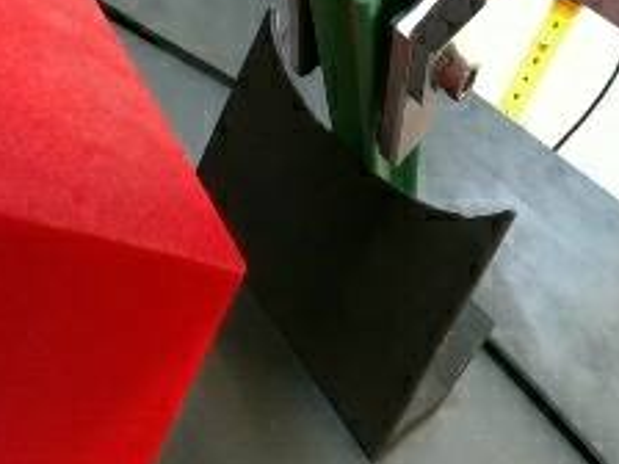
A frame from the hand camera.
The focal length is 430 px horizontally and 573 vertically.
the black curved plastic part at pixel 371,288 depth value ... 149 millimeters
